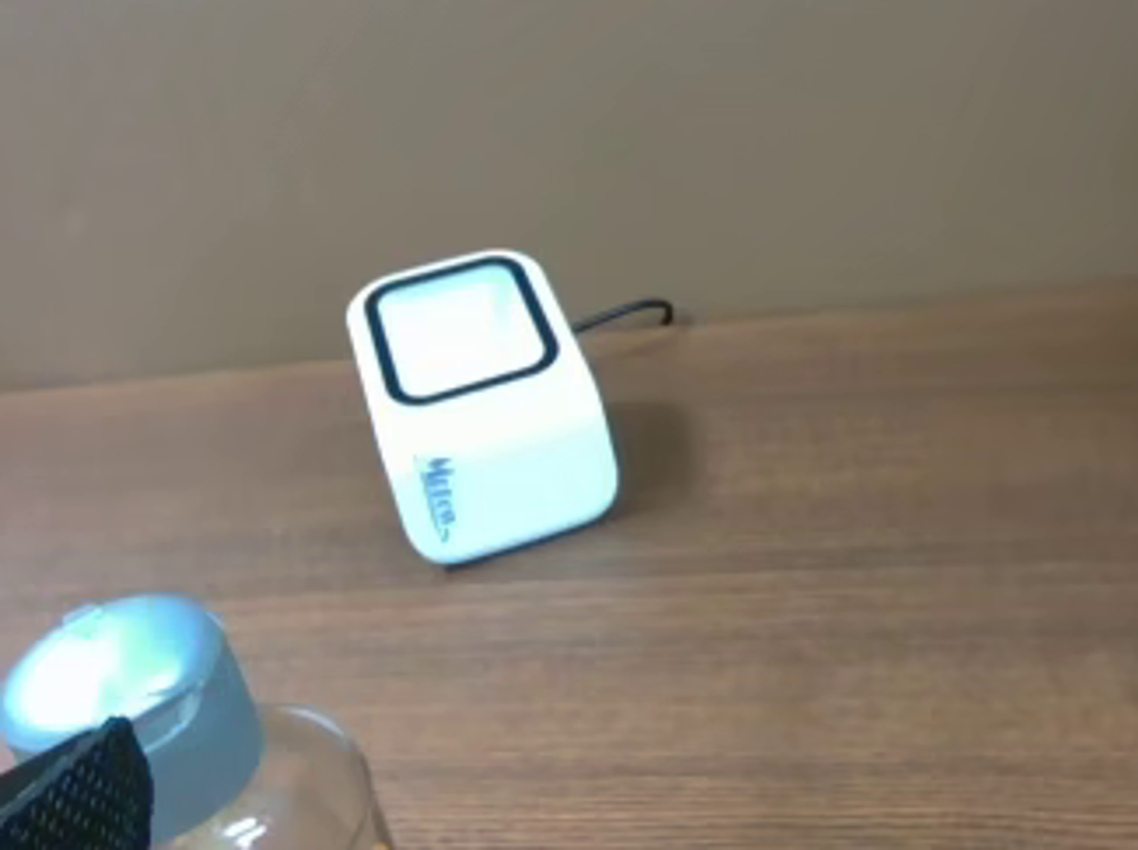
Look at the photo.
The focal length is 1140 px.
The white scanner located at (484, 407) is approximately 8.7 centimetres in width.
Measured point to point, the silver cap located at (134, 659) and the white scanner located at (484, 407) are 29.3 centimetres apart.
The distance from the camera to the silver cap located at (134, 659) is 16.0 centimetres.
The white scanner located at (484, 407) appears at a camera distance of 45.1 centimetres.
